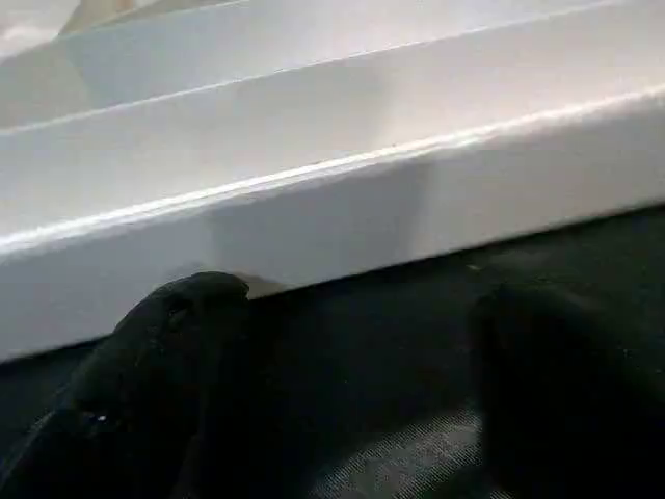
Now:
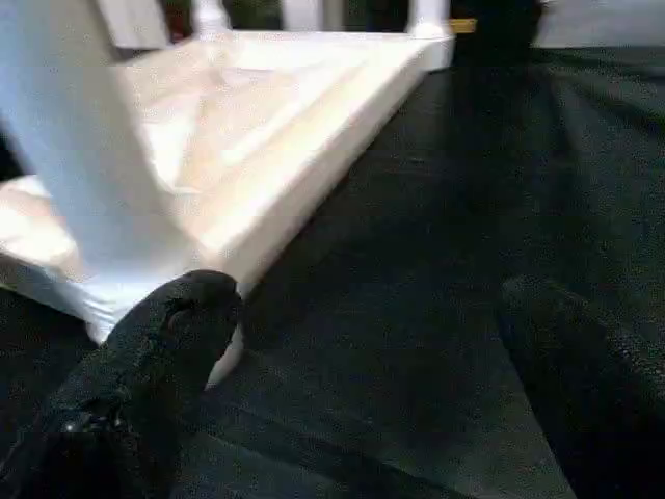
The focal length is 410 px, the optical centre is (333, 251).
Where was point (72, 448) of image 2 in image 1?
on the gripper
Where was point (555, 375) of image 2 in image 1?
on the gripper
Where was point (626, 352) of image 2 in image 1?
on the gripper
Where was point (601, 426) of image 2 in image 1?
on the gripper
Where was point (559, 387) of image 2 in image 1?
on the gripper
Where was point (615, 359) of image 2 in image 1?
on the gripper
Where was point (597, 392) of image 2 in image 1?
on the gripper
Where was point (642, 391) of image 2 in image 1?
on the gripper
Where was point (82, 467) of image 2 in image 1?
on the gripper
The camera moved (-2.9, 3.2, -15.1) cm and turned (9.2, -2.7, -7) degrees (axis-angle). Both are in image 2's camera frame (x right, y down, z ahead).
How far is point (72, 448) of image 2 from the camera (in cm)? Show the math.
Same point in image 1: it moves with the camera, so can't triangulate
Depth ≈ 5.3 cm
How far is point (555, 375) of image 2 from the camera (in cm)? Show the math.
Same point in image 1: it moves with the camera, so can't triangulate
Depth ≈ 7.3 cm
